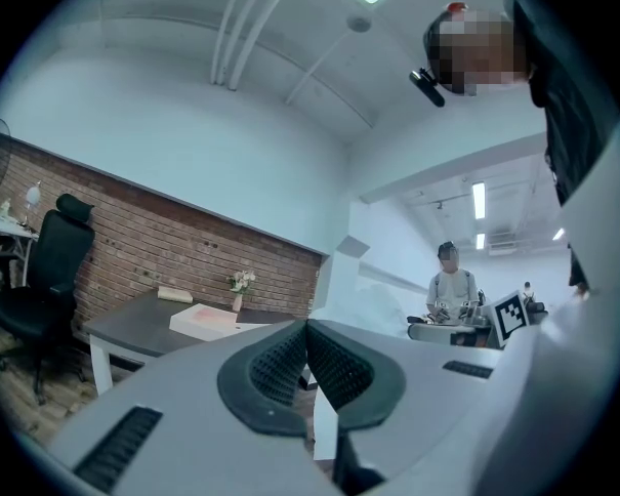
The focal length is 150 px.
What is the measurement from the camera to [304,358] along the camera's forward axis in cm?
9.5

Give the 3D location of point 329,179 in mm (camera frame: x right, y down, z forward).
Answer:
(236, -820, 1762)

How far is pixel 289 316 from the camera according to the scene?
4.471 ft

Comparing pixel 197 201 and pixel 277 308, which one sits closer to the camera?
pixel 197 201

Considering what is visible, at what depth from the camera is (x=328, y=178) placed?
1.752 metres

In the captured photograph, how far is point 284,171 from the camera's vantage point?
141.5cm

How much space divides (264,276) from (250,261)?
18.6 centimetres

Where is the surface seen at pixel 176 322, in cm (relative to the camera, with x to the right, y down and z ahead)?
(-52.9, 29.8, 46.3)

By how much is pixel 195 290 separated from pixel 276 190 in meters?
1.097

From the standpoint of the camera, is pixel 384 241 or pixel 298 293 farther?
pixel 384 241

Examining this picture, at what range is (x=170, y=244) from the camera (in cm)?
93.4

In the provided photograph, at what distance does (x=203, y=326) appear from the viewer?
19.99 inches

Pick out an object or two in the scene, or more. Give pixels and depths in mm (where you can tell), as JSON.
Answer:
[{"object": "black chair", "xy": [42, 283]}, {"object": "brick wall", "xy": [173, 246], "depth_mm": 948}]

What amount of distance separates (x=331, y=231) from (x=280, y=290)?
835 mm

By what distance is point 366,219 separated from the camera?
1.724 metres

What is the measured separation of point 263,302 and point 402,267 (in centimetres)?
248.5

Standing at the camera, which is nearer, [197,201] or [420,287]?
[197,201]

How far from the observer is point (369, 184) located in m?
1.580
